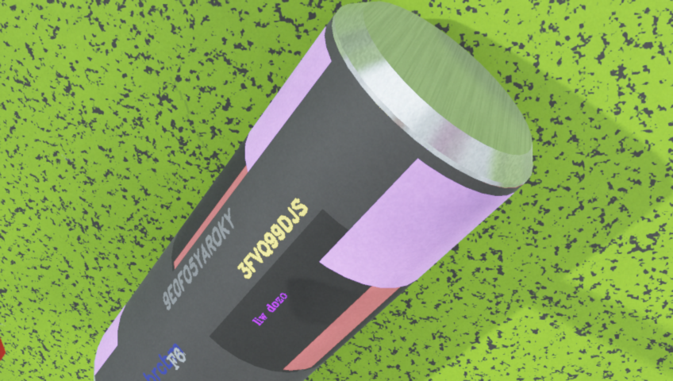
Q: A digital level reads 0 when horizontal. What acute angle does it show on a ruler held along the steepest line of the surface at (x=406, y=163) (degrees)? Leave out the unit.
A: 0
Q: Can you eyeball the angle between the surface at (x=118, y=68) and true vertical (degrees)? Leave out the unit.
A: 90
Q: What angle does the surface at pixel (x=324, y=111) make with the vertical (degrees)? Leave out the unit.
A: 50
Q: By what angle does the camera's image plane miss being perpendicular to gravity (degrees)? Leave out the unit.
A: 33
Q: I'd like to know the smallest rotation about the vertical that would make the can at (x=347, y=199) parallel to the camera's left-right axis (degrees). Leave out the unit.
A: 55
